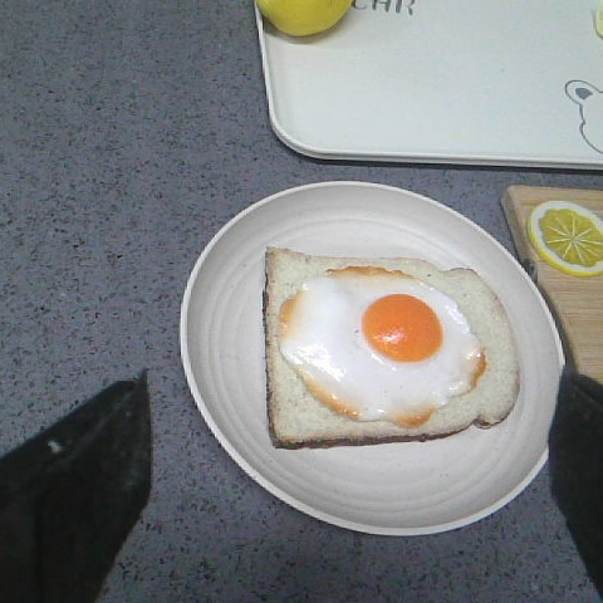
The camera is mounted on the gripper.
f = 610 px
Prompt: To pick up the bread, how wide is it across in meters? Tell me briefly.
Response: The true width of the bread is 0.132 m.

